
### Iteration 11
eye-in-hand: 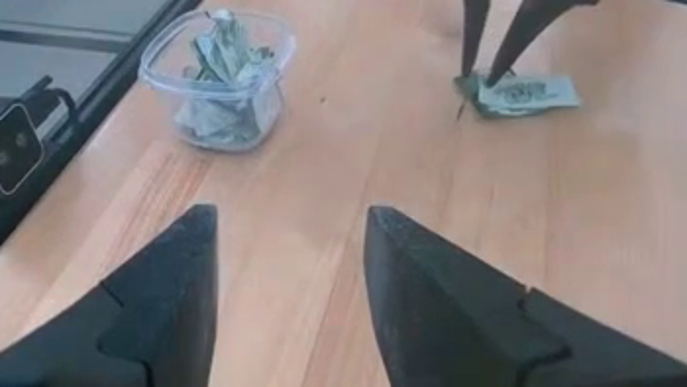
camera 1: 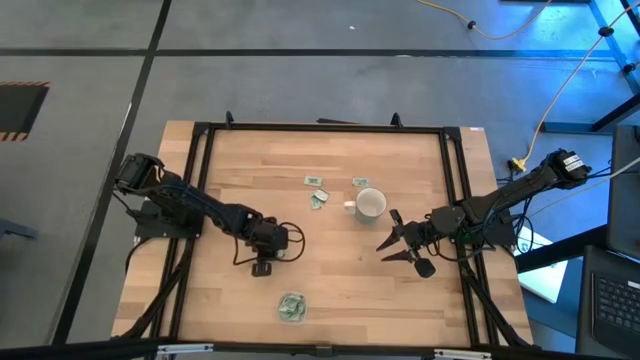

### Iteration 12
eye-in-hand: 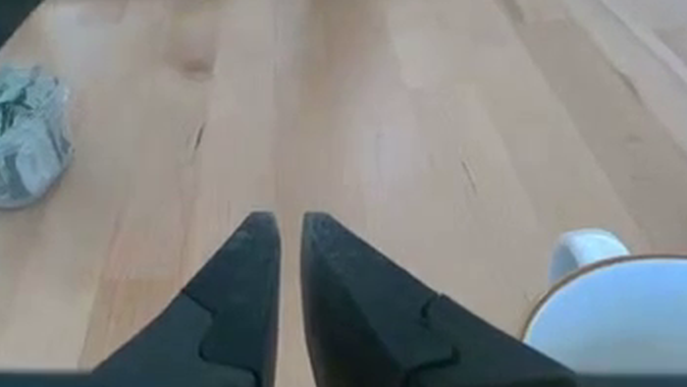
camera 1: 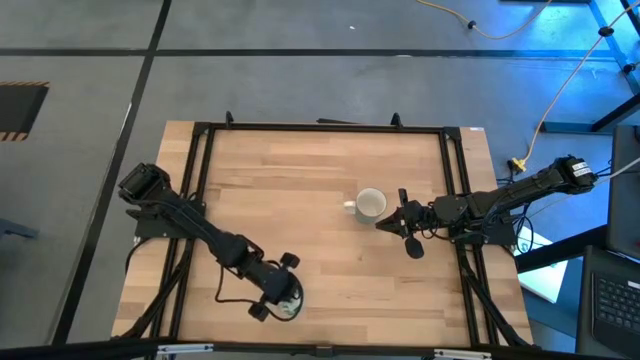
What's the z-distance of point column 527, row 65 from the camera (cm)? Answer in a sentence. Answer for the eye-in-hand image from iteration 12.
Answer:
Its depth is about 48.0cm.
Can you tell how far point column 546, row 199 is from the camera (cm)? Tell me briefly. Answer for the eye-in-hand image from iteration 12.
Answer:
37.5cm or so.
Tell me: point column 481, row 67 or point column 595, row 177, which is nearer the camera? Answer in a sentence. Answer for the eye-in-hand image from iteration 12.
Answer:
The nearer one is point column 595, row 177.
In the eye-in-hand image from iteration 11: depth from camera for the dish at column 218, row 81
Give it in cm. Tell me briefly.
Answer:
Looks like 36.9cm.
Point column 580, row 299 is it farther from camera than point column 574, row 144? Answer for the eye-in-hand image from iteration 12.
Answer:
No.
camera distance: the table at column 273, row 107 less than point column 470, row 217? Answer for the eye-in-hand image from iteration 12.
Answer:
No.
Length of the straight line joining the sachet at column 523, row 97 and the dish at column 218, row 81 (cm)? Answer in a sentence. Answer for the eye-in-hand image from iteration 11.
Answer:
My estimate is 19.3cm.
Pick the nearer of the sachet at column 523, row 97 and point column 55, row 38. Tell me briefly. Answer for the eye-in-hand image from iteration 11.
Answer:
The sachet at column 523, row 97, it seems.
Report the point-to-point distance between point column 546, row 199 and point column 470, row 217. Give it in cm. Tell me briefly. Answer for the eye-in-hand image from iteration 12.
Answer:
Approximately 4.4cm.
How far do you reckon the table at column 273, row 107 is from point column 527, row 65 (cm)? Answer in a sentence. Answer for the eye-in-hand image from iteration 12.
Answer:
They're about 18.5cm apart.
